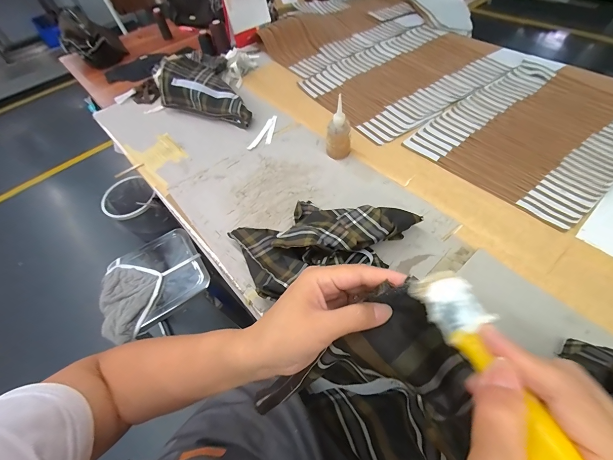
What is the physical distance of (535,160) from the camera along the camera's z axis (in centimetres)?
71.1

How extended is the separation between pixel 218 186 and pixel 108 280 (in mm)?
495

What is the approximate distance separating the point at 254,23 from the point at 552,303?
1.315 metres

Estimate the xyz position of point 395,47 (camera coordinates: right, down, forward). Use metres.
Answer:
(0.330, -0.677, 1.060)

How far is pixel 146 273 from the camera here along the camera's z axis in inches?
34.98

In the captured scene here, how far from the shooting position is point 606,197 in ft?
2.082

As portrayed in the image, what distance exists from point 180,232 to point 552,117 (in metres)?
1.180

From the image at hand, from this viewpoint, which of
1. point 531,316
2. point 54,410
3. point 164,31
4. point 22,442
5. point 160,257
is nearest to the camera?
point 22,442

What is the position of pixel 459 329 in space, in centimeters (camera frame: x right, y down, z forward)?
(9.5, 6.2, 17.6)

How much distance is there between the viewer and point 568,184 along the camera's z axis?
0.660 m

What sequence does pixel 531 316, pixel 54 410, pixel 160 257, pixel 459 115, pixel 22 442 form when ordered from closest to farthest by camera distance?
1. pixel 22 442
2. pixel 54 410
3. pixel 531 316
4. pixel 459 115
5. pixel 160 257

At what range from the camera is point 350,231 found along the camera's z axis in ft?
1.812

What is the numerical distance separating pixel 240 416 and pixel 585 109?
3.794 feet

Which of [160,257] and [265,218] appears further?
[160,257]

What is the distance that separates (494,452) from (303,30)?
1.296 m

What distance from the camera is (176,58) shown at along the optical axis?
0.892 meters

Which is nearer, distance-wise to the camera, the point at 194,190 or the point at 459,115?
the point at 194,190

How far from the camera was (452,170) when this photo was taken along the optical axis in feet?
2.368

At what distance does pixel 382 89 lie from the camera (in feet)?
3.052

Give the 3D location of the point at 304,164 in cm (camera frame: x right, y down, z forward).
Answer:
(-0.5, -17.4, 76.2)

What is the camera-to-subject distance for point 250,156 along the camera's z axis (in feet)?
2.586

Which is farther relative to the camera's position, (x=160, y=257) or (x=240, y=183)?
(x=160, y=257)

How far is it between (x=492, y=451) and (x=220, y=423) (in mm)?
507
